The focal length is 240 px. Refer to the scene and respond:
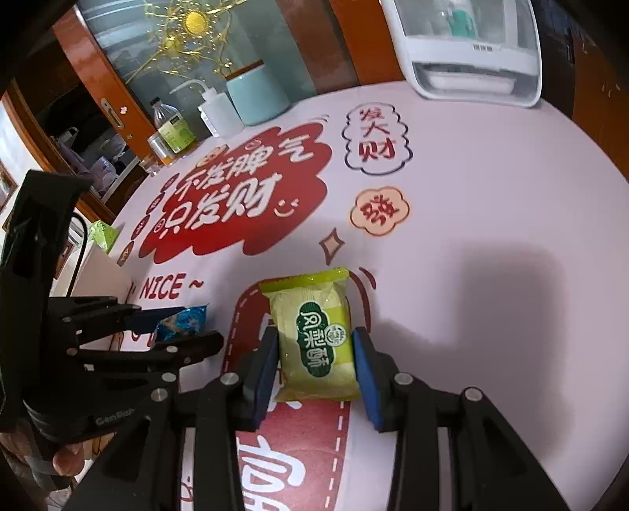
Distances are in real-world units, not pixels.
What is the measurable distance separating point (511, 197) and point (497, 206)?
0.070 ft

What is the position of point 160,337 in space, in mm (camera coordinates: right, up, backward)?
(-108, -47, -138)

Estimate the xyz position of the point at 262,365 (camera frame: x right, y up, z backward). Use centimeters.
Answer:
(-2.1, -3.8, -9.0)

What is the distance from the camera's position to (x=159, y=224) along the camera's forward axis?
0.34 metres

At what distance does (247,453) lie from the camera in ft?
0.39

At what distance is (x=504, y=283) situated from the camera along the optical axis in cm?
12.1

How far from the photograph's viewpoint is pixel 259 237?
221mm

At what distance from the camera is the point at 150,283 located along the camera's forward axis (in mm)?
253

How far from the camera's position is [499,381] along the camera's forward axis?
0.309 ft

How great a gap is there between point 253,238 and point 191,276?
0.262 ft

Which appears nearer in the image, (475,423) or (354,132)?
(475,423)

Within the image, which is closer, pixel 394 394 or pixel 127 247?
pixel 394 394

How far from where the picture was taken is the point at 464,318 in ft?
0.40

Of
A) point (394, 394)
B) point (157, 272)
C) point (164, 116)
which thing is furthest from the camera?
point (164, 116)

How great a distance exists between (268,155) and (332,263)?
0.763ft

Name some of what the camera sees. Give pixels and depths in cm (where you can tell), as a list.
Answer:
- squeeze bottle [218,112]: 40.6 cm
- white box [102,271]
- teal cup [256,94]: 37.4 cm
- green snack packet [319,334]: 11.4 cm
- blue snack packet [181,320]: 15.4 cm
- white appliance [468,51]

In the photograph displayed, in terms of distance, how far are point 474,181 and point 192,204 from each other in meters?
0.37

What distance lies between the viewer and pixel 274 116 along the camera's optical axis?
1.379ft
